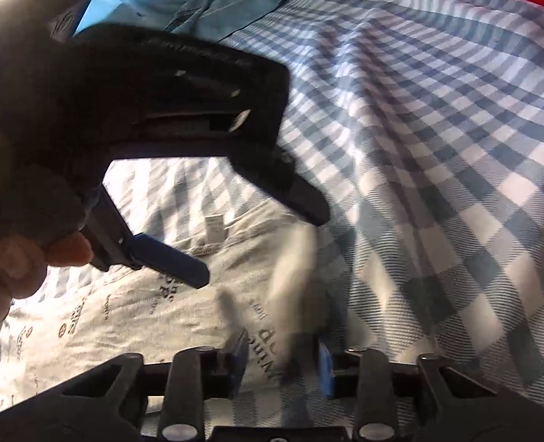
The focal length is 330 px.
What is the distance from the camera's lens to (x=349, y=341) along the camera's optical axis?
13.8cm

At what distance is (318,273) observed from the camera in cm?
17.2

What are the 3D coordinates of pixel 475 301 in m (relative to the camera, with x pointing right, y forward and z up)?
(0.085, 0.119, -0.031)

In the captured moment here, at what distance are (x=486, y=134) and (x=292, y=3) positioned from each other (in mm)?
680

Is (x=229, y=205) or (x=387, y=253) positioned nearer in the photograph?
(x=387, y=253)

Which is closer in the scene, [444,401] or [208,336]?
[444,401]

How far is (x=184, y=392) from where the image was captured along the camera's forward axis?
0.067 metres

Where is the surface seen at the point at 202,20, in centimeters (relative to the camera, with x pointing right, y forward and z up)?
(-20.7, 86.3, 60.3)

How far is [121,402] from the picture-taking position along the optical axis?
0.060m

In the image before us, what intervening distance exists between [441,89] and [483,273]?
0.558 feet

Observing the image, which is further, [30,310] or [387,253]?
[30,310]

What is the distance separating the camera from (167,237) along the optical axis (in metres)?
0.284

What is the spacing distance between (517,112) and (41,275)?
275 millimetres

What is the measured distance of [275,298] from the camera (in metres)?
0.158

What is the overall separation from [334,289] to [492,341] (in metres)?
0.078

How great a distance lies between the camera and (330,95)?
289mm

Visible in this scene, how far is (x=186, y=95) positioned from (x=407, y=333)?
0.364 feet

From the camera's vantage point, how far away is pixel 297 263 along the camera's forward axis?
17.5 cm

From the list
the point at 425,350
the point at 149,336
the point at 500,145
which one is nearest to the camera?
the point at 425,350

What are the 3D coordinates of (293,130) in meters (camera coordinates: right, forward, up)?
(0.018, 0.289, 0.080)

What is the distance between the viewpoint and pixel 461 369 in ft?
0.238

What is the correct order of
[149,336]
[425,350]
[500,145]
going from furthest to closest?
[149,336] > [500,145] > [425,350]

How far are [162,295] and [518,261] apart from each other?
22.0 centimetres
